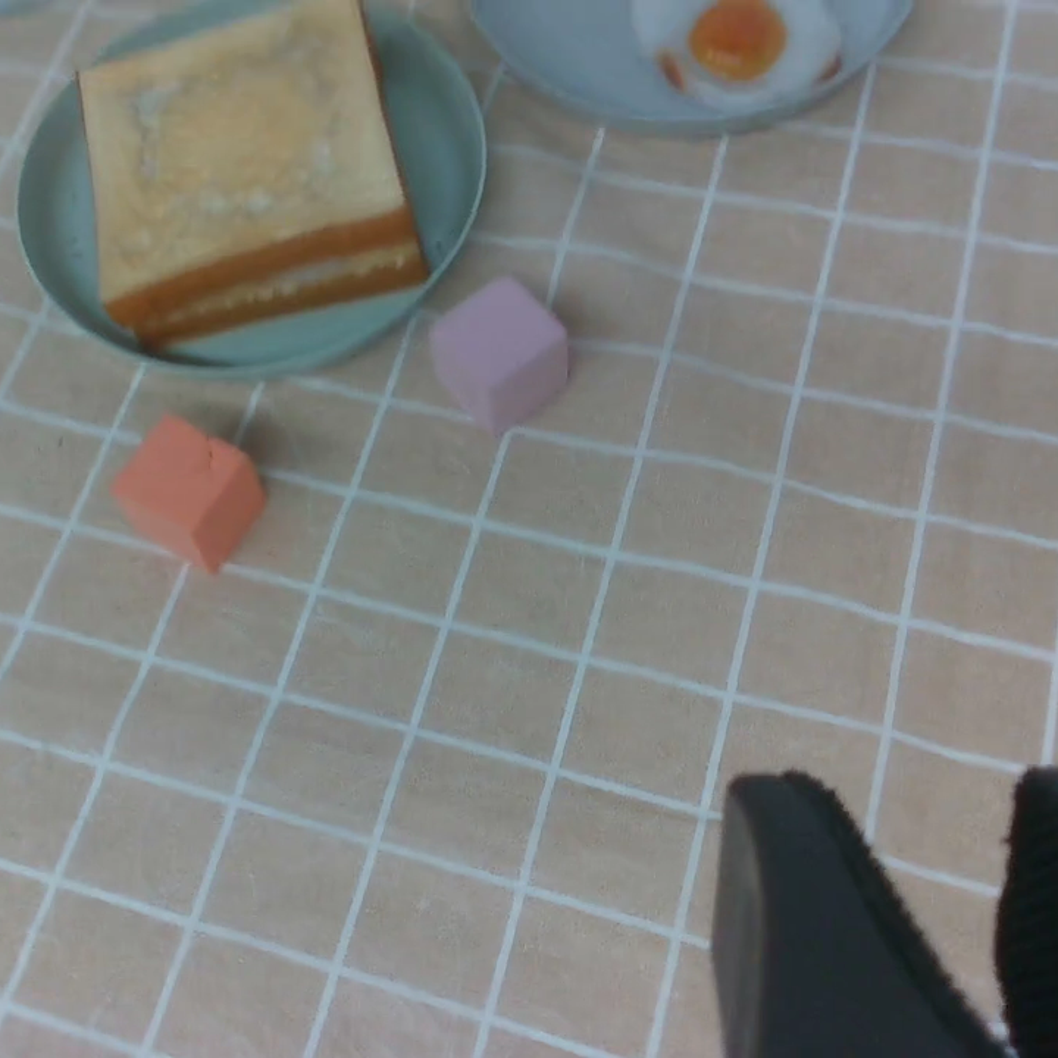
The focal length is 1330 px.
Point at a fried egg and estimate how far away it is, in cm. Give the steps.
Location: (744, 53)
Opposite edges: (648, 56), (839, 56)
Size in pixels = 839 − 648 = 191 px
Real size ≈ 7.4 cm
Distance = focal length × real size ÷ size in pixels = 1330 × 7.4 ÷ 191 = 51.5 cm
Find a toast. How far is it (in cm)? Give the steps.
Location: (254, 218)
Opposite edges: (96, 206), (390, 133)
Size in pixels = √((390 − 96)² + (206 − 133)²) = 303 px
Real size ≈ 11.4 cm
Distance = focal length × real size ÷ size in pixels = 1330 × 11.4 ÷ 303 = 50.0 cm
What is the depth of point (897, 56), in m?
0.534
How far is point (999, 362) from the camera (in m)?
0.471
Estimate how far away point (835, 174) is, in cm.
51.3
